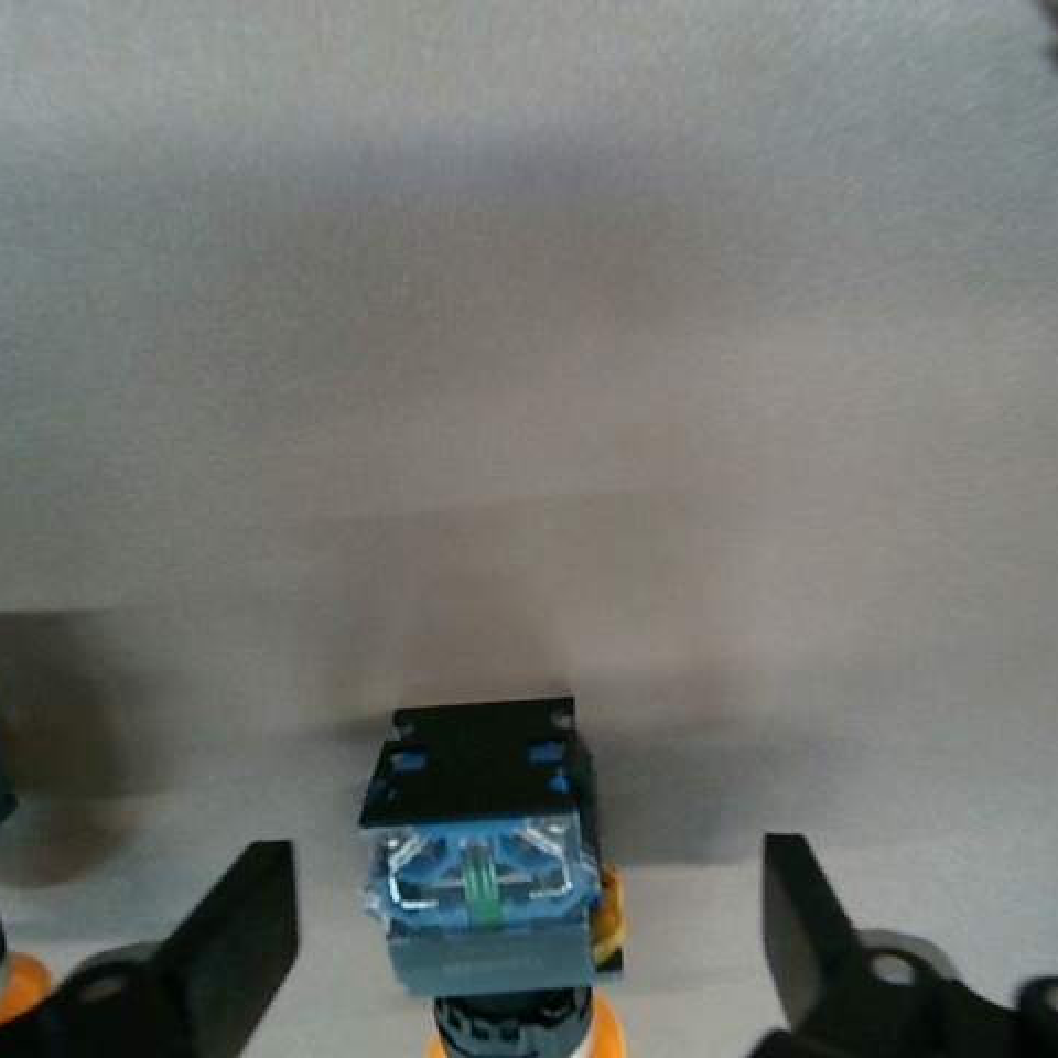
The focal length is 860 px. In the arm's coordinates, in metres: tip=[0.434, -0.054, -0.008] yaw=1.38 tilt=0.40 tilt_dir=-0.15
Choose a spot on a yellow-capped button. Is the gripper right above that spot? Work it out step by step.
Yellow-capped button: pixel (486, 871)
Where the gripper would land: (532, 861)
Error right in the picture ≈ -0.005 m
Error up in the picture ≈ 0.026 m
Picture right, in the arm's axes = (cos(yaw), sin(yaw)) = (cos(1.38), sin(1.38)) = (0.190, 0.982)
Picture up, in the arm's axes = (-sin(yaw), cos(yaw)) = (-0.982, 0.190)
Move = error right * picture right + error up * picture up = -0.005 * (0.190, 0.982) + 0.026 * (-0.982, 0.190) = (-0.026, 0.000) m
Target = tip + move = (0.434, -0.054) + (-0.026, 0.000) = (0.408, -0.054) m
Distance to move = sqrt((-0.026)^2 + 0.000^2) = 0.026 m
Lined up (within 0.02 m)? 0.026 >= 0.02, so no
